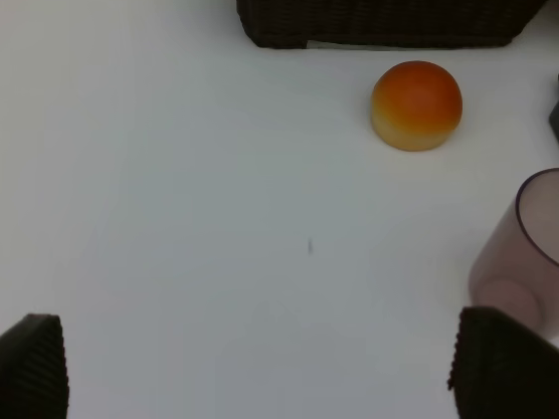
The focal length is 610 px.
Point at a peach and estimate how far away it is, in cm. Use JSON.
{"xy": [416, 103], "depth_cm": 44.0}
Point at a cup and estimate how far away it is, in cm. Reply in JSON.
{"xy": [523, 249], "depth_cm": 31.0}
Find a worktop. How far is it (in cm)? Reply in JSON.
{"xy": [166, 187], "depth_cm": 44.3}
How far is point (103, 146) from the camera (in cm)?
46.5
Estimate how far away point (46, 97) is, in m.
0.492
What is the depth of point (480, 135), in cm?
47.4
